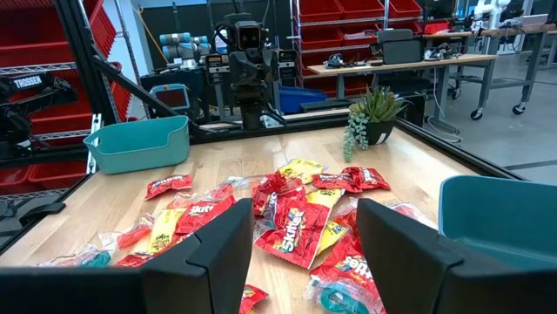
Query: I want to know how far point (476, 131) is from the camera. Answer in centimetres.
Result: about 246.1 centimetres
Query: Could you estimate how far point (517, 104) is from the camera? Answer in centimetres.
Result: about 287.1 centimetres
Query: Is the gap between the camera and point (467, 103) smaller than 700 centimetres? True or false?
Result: true
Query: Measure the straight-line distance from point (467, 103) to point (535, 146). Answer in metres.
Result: about 1.336 metres
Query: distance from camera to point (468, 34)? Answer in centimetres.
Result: about 261.9 centimetres
